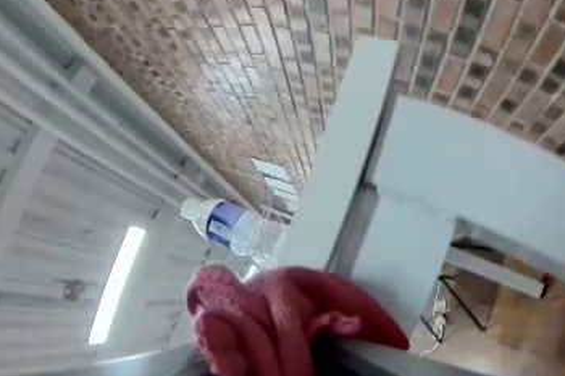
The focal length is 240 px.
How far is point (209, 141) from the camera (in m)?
1.77
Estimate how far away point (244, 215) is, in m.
0.32
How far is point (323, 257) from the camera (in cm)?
10.7
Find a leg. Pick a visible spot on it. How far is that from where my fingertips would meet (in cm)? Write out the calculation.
Where the fingertips would meet: at (268, 329), depth ≈ 10.7 cm
Leg: at (346, 155), depth ≈ 10.8 cm
Ahead = object depth - fingertip depth = 10.8 - 10.7 = 0.1 cm
Right of the fingertips ≈ 3.6 cm
Down from the fingertips ≈ -8.0 cm
Distance = sqrt(ahead^2 + right^2 + down^2) = sqrt(0.1^2 + 3.6^2 + (-8.0)^2) = 8.8 cm
